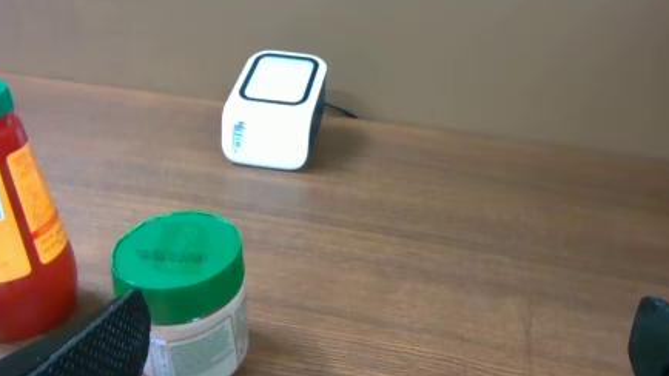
If the robot clears objects from right to left in the image, which does it pick first, the jar near (181, 253) or the bottle near (10, 261)?
Answer:
the jar
If you flipped this picture across its horizontal axis, on which side of the bottle near (10, 261) would the jar near (181, 253) be: left or right?
Answer:
right
